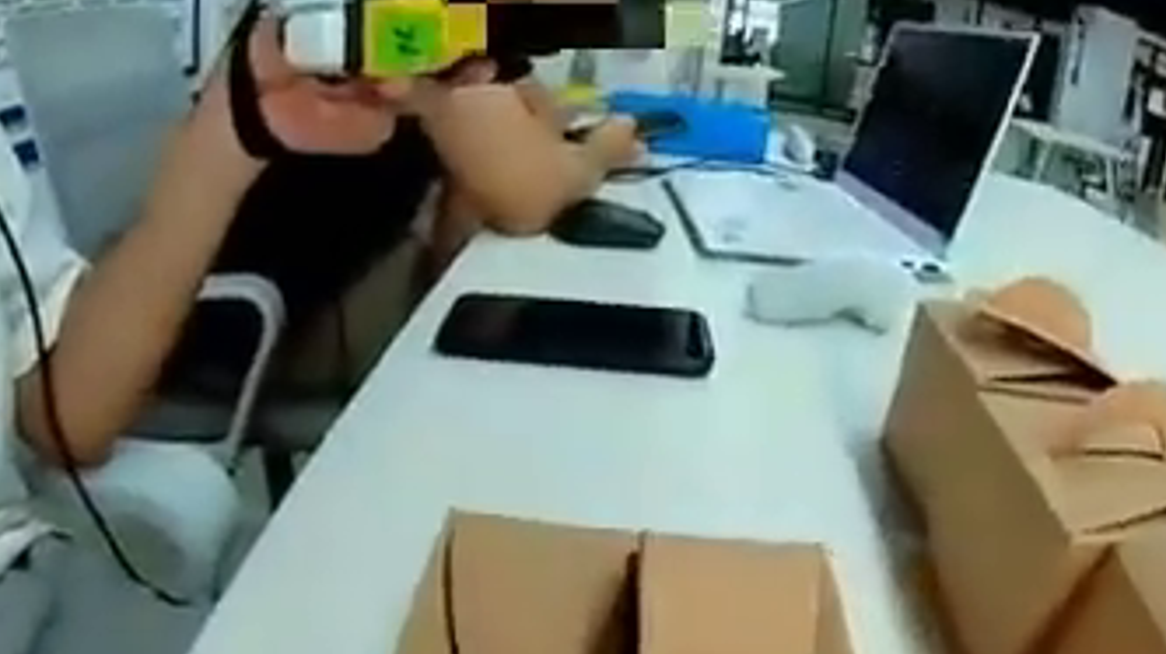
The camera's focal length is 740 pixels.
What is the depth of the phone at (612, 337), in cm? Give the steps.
Actual span ≈ 17.3 cm
Edge pixels: (441, 323), (713, 346)
Span in the image = sqrt((713 - 441)^2 + (346 - 323)^2) = 273 px
Distance = focal length * actual span / span in the image = 740 * 17.3 / 273 = 46.9 cm
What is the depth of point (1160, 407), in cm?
22.0
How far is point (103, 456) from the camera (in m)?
0.397
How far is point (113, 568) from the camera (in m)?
0.362
